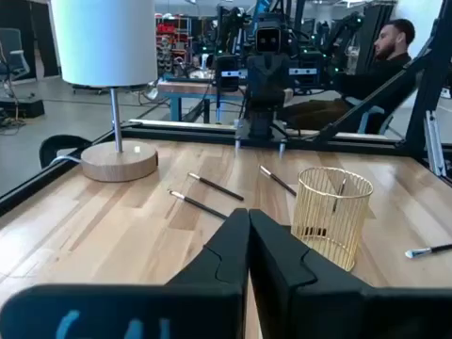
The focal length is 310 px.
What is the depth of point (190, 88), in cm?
173.2
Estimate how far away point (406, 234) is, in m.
0.42
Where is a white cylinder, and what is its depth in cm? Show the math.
Position in the image: (104, 27)
Edge pixels: (57, 43), (154, 43)
Apparent size = 154 − 57 = 97 px
True size ≈ 14.6 cm
Depth = focal length × true size / apparent size = 310 × 14.6 / 97 = 46.7 cm
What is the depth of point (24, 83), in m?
5.06
